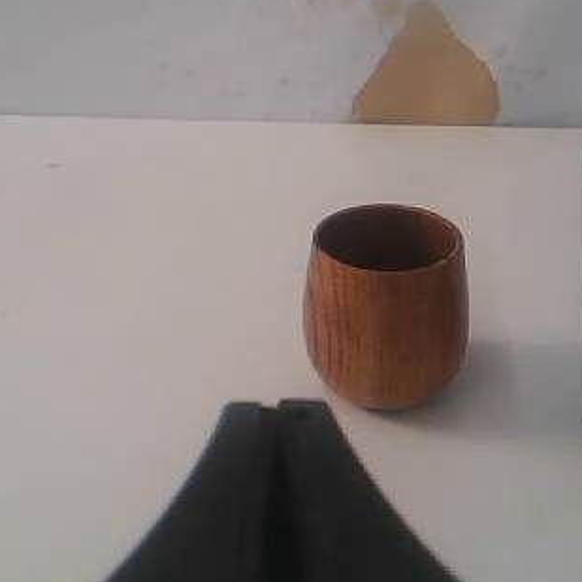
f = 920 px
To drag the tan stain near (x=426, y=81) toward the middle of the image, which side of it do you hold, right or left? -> Left
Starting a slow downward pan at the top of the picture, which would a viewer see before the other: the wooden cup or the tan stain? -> The tan stain
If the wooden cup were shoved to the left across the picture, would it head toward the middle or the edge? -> The middle
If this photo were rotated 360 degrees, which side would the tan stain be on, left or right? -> Right
